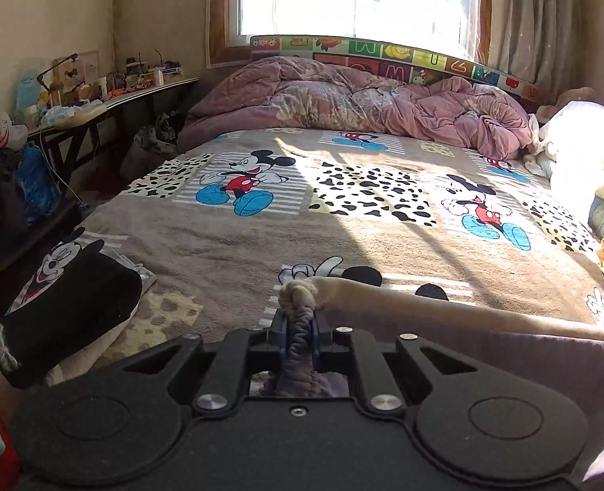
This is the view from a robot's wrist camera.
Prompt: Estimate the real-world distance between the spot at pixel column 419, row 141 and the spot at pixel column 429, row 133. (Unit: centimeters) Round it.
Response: 8 centimeters

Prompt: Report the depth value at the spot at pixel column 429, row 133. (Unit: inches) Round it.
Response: 42 inches

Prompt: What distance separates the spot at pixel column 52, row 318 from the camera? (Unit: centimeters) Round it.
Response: 23 centimeters

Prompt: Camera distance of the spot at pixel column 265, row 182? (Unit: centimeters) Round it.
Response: 69 centimeters

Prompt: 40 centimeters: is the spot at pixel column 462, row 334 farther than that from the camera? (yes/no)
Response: no

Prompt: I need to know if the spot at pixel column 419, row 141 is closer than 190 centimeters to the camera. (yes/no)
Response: yes

